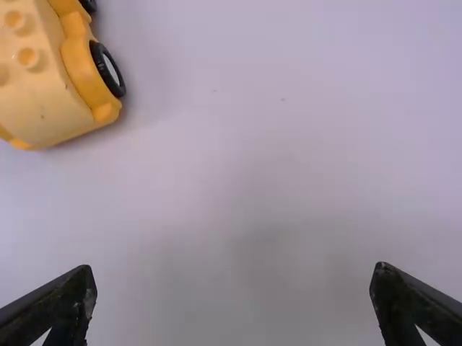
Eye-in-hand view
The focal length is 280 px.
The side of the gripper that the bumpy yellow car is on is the left.
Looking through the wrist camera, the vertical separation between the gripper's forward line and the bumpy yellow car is six centimetres up.
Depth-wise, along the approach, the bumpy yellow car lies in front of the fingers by five centimetres.
